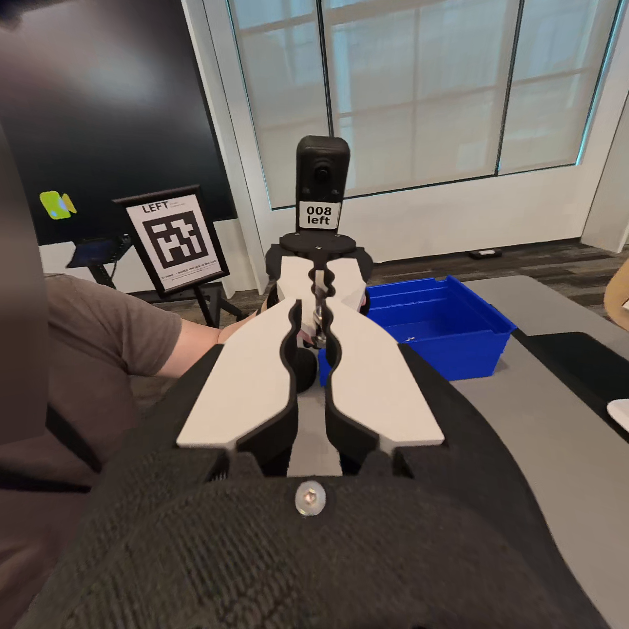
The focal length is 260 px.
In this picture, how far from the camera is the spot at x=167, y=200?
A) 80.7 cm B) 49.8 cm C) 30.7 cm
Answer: A) 80.7 cm
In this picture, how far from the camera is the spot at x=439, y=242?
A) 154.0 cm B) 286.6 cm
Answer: B) 286.6 cm
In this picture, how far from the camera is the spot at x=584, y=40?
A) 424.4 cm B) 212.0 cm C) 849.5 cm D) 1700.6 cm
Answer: B) 212.0 cm
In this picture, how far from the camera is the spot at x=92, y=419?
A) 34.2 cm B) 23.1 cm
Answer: A) 34.2 cm
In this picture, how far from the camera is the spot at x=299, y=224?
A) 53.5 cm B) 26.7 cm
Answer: B) 26.7 cm
